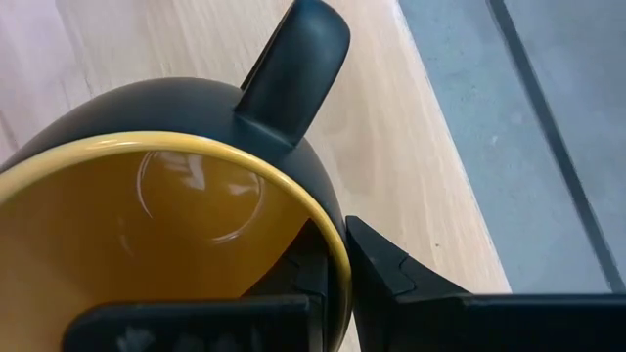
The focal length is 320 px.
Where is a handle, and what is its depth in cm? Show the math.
Pixel: (294, 68)
Opposite edges: (261, 54), (327, 93)
Span in the image = sqrt((327 - 261)**2 + (93 - 54)**2) = 77 px
Actual span ~ 2.1 cm
Distance = focal length * actual span / span in the image = 320 * 2.1 / 77 = 8.7 cm
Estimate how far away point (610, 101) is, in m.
1.367
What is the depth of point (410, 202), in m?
0.201
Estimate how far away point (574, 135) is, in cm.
132.8
